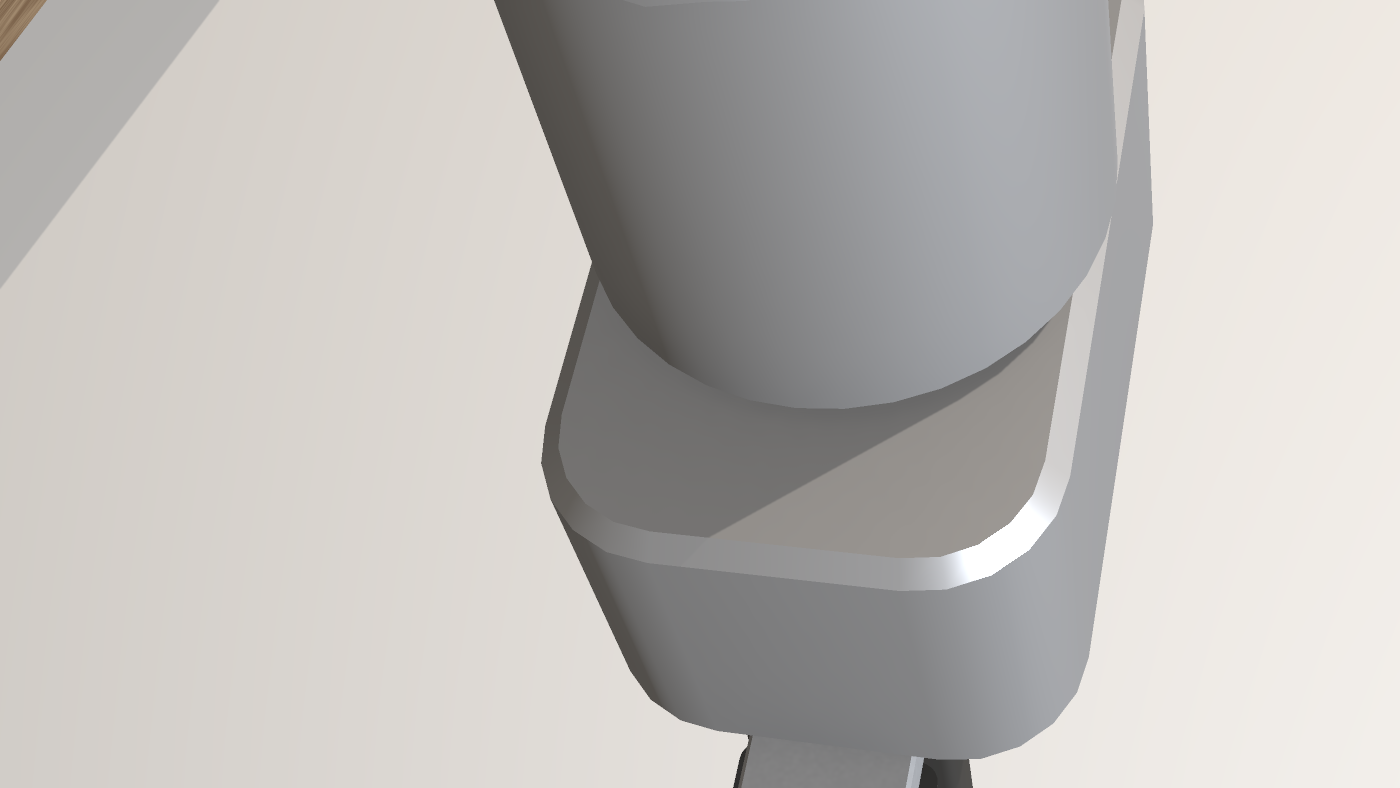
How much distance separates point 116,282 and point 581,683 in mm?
364

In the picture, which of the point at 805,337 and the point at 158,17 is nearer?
the point at 805,337

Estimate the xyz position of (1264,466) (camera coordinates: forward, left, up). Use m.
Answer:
(1.430, -0.331, -0.043)

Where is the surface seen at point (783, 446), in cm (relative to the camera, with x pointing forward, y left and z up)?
(24.9, -0.9, -0.5)

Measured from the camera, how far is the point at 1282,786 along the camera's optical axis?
1.41 meters

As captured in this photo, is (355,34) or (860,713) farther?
(355,34)

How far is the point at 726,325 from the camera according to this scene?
23.8 centimetres

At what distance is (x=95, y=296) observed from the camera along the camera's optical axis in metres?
1.44

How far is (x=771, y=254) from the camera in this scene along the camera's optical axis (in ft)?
0.74

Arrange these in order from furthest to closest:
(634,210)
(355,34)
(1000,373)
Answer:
1. (355,34)
2. (1000,373)
3. (634,210)

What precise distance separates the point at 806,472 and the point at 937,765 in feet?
0.19

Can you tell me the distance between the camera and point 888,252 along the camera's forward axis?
8.86 inches

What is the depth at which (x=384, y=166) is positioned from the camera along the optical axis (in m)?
1.45

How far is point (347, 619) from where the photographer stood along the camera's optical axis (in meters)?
1.42

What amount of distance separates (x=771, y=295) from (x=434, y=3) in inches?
49.75

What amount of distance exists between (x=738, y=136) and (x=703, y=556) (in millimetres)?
52

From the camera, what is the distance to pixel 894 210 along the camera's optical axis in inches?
8.66

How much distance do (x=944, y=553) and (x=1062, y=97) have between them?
46 mm

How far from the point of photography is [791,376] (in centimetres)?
24.2

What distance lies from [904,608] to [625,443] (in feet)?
0.11

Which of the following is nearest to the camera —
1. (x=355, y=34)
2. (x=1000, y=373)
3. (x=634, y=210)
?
(x=634, y=210)

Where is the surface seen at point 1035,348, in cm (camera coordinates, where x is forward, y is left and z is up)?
(25.0, -3.4, 0.5)
